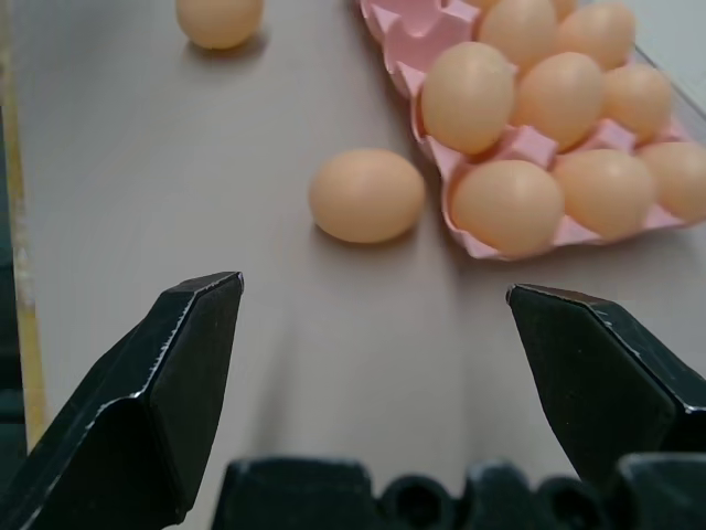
**Question:** In this image, is the point at x=660, y=403 over 10 cm away from the camera? True or false?
**Answer:** False.

**Question:** Which of the point at x=635, y=336 and the carton at x=477, y=245 is the camera farther from?
**Answer:** The carton at x=477, y=245.

**Question:** Camera-to-point at x=432, y=279 range? In cm, please. Round it.
**Answer:** 19 cm.

**Question:** What's nearer the camera in this picture, the point at x=559, y=341 or the point at x=47, y=179?
**Answer:** The point at x=559, y=341.

**Question:** What distance is the point at x=564, y=301 from the camera at? In cm, please. Round it.
**Answer:** 8 cm.

**Question:** How far is the point at x=571, y=314 from me, looking through this camera? In cm, please. Round it.
**Answer:** 8 cm.

